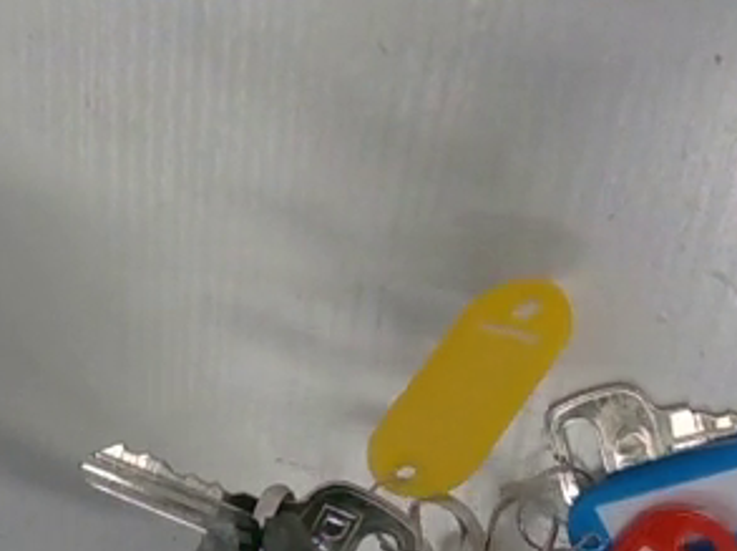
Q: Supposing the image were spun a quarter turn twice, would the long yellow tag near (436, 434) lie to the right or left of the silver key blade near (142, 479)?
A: left
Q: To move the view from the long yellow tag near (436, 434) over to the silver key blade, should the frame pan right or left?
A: left
